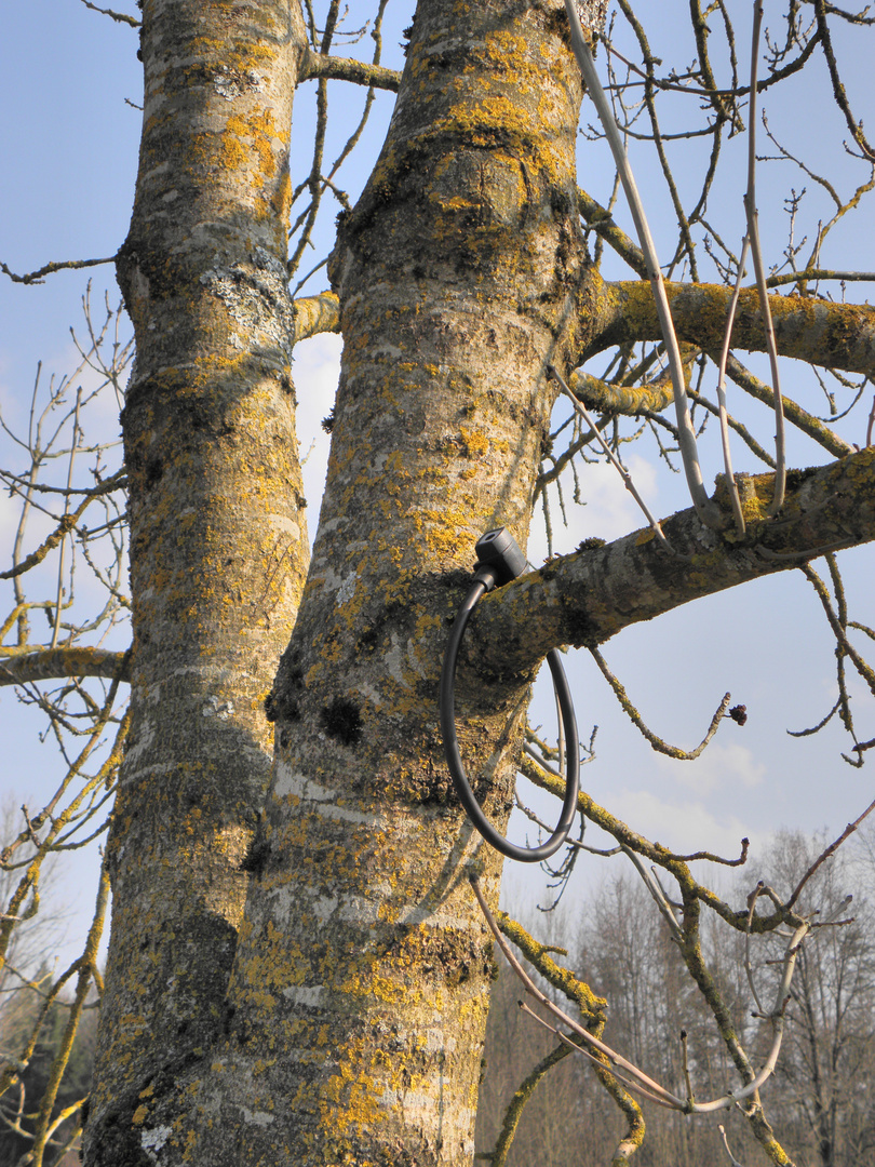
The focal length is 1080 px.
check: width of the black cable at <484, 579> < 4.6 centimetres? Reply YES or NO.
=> NO
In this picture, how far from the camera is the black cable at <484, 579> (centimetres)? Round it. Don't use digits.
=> seventy-six centimetres
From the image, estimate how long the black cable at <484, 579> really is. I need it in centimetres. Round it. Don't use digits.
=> twenty-three centimetres
